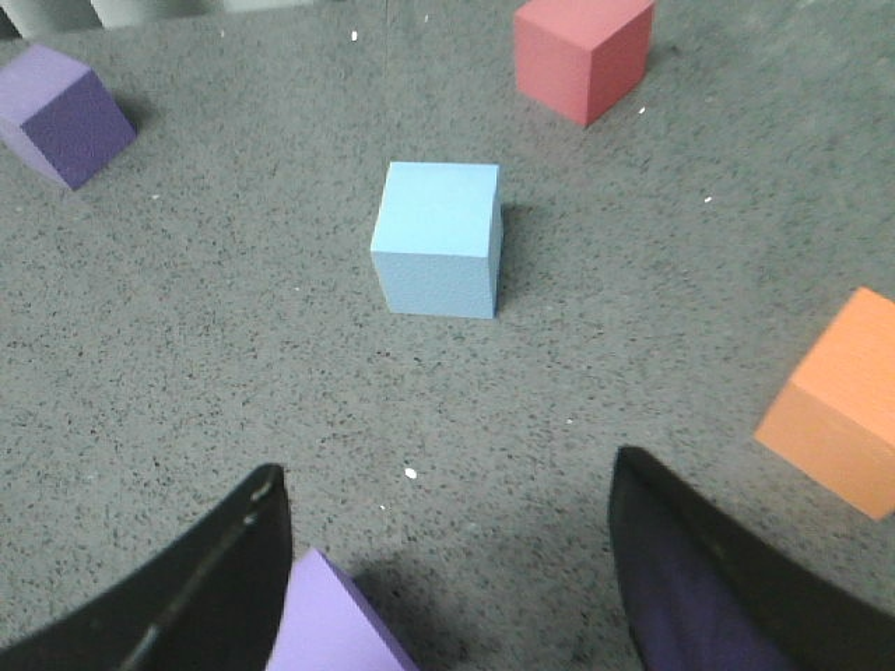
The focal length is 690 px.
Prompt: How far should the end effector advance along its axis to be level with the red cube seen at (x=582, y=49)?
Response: 33.8 centimetres

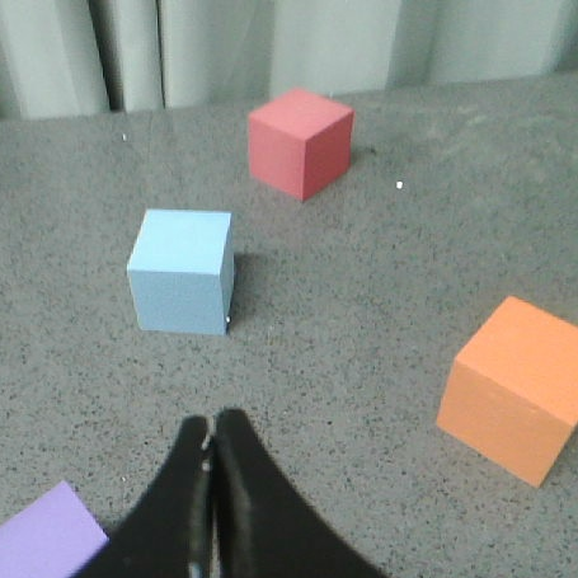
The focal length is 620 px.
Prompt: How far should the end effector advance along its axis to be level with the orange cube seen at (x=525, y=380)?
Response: 17.4 centimetres

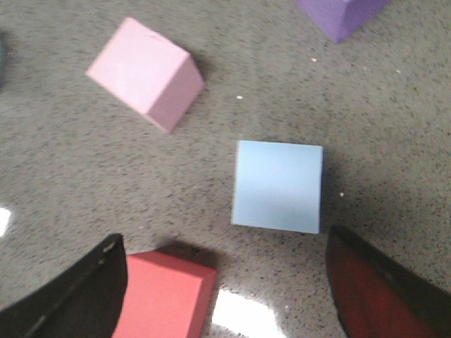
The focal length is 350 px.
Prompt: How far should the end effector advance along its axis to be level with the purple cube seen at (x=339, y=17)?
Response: 20.5 centimetres

